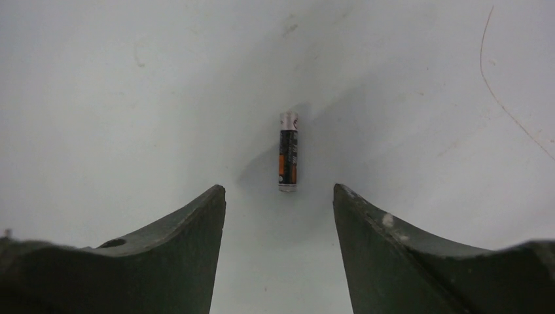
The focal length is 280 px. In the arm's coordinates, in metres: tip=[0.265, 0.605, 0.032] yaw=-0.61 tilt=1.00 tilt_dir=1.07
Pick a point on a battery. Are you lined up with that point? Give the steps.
Battery: at (288, 117)
Spot straight below the gripper: (279, 190)
Offset right in the picture ~ 0.004 m
Offset up in the picture ~ 0.039 m
Picture right, in the arm's axes = (cos(yaw), sin(yaw)) = (cos(-0.61), sin(-0.61)) = (0.820, -0.573)
Picture up, in the arm's axes = (-sin(yaw), cos(yaw)) = (0.573, 0.820)
Move = offset right * picture right + offset up * picture up = 0.004 * (0.820, -0.573) + 0.039 * (0.573, 0.820) = (0.026, 0.030) m
Goal = tip + move = (0.265, 0.605) + (0.026, 0.030) = (0.291, 0.635) m
Distance to move = sqrt(0.026**2 + 0.030**2) = 0.040 m
Lined up (within 0.02 m)? 0.040 >= 0.02, so no
